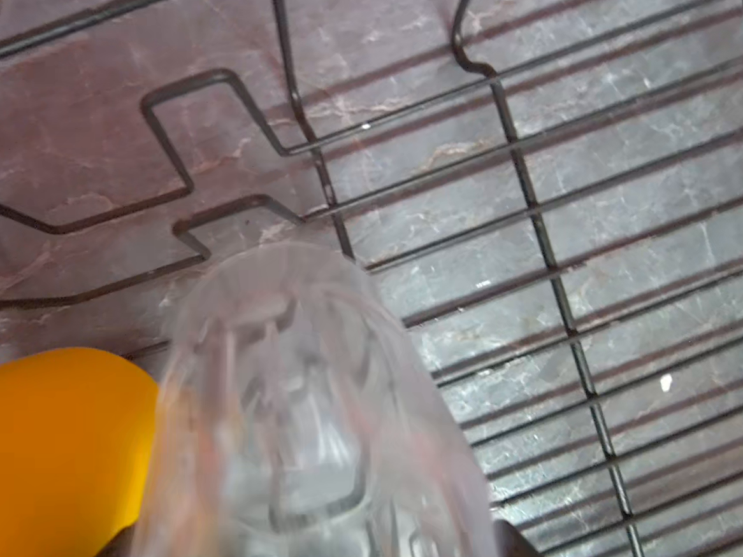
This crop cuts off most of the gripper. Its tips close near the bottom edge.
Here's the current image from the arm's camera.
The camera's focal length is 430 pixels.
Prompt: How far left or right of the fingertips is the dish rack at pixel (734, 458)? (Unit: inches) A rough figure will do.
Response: Right by 8 in.

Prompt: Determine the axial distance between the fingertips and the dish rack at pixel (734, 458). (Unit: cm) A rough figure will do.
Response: 9 cm.

